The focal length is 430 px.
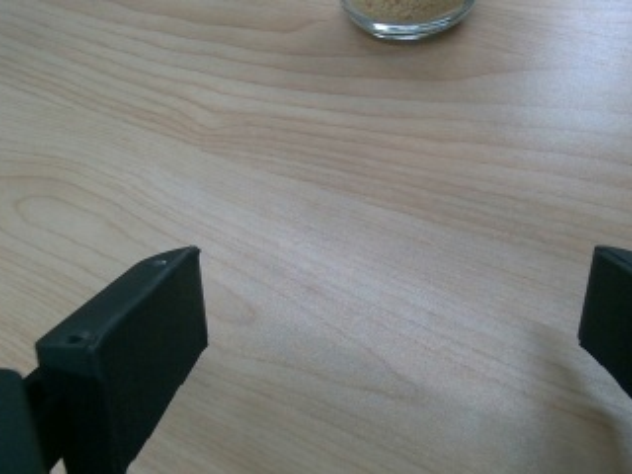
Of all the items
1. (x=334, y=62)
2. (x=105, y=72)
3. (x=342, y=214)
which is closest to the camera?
(x=342, y=214)

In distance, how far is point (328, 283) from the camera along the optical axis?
4.90 inches

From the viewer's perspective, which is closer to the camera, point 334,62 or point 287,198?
point 287,198

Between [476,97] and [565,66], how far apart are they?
3.8 cm

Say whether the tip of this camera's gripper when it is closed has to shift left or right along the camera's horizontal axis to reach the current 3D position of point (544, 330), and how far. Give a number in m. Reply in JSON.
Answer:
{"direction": "right", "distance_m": 0.040}

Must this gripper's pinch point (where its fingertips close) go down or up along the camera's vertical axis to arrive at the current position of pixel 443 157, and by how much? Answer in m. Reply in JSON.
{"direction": "up", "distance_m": 0.033}

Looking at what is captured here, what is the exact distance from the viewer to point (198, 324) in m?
0.089

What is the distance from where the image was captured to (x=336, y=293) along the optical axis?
0.123 metres

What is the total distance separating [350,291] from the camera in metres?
0.122

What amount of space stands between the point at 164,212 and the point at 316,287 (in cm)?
6.1

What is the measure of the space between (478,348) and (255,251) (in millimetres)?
70

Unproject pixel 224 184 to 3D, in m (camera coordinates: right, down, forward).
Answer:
(-0.031, -0.018, 0.151)

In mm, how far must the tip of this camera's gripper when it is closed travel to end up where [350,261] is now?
19

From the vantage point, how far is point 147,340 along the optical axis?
0.071 m

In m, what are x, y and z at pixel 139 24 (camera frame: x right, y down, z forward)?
(-0.085, -0.103, 0.215)

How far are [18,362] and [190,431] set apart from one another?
5.8 cm

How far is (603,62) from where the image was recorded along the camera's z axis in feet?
0.495

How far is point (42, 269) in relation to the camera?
146 mm

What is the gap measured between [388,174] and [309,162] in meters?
0.028

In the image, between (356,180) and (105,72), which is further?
(105,72)

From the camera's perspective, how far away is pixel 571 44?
158mm

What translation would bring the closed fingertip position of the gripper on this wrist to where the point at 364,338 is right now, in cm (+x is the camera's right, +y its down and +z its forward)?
(-0.6, 2.1, 0.3)

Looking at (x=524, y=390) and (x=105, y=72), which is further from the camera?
(x=105, y=72)

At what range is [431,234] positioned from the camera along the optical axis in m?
0.127

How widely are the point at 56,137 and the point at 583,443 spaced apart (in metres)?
0.205

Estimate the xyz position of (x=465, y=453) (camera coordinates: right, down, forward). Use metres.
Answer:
(0.034, 0.050, 0.096)

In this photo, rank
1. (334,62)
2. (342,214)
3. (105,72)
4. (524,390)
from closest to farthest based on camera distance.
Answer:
(524,390) < (342,214) < (334,62) < (105,72)
